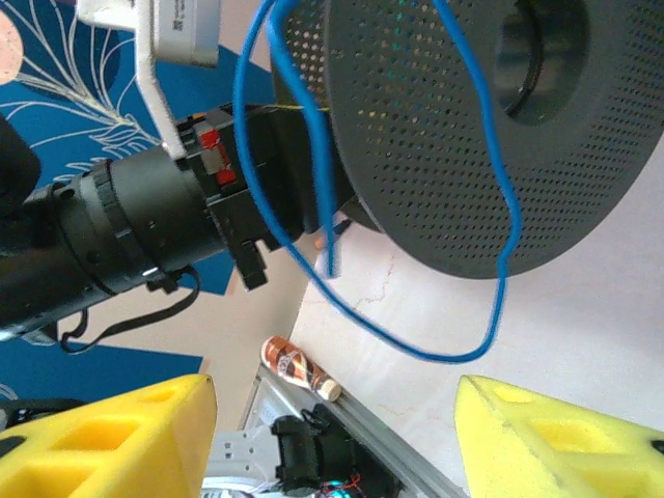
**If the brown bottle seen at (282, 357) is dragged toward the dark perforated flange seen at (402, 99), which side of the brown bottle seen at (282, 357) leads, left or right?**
Right.

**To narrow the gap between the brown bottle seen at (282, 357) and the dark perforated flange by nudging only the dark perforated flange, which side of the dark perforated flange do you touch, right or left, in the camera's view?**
Right.

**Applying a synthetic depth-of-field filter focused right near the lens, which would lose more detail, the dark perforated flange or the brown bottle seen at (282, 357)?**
The brown bottle.

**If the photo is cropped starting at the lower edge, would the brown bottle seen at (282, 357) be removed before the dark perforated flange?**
Yes.

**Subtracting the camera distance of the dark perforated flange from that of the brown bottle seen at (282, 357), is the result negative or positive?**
Positive.

